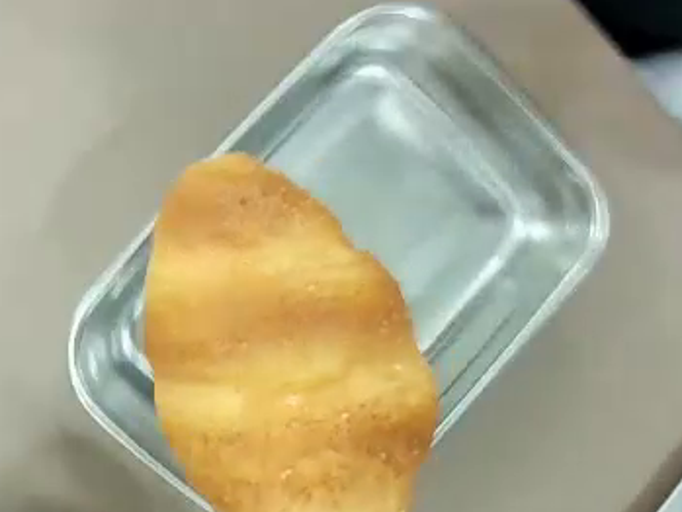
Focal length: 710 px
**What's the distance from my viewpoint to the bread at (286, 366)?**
11cm

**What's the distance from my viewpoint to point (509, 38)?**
31cm

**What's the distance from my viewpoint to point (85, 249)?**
28cm

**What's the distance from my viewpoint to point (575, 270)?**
26cm

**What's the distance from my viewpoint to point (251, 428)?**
11cm

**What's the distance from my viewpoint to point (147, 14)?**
28cm

